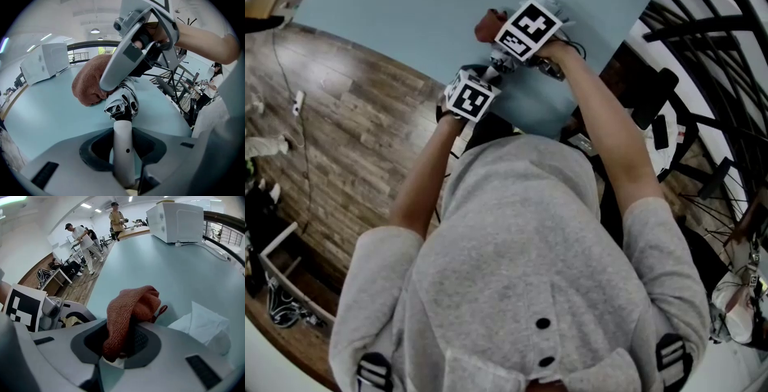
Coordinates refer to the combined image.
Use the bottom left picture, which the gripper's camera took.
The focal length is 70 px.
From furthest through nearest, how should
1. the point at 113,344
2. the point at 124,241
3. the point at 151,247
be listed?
the point at 124,241
the point at 151,247
the point at 113,344

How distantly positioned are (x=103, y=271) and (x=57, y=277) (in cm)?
321.4

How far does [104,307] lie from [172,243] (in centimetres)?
56.2

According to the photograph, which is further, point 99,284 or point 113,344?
point 99,284

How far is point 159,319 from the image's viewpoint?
0.150 m

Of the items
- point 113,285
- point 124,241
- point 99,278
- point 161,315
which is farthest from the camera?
point 124,241

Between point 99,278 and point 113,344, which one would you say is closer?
point 113,344

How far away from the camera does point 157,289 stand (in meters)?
0.198

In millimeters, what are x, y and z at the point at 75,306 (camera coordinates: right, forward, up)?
(-102, 131, -31)

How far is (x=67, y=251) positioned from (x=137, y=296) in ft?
13.362

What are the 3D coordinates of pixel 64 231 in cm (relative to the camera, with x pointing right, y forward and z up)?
(-301.1, 191.0, 322.9)

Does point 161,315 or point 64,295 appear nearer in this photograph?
point 161,315

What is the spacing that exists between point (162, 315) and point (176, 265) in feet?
0.732

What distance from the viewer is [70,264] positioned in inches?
81.16

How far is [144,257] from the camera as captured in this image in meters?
0.318

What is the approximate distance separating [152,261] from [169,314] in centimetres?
24.4

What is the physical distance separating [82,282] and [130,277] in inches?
86.74

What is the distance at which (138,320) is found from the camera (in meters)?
0.095

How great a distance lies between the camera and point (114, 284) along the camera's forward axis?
0.873ft

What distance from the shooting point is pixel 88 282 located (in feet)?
6.153

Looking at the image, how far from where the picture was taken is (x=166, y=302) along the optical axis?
16.6 cm

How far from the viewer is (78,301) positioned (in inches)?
58.97

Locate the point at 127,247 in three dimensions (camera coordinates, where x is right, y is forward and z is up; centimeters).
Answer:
(4.6, 48.0, 37.5)
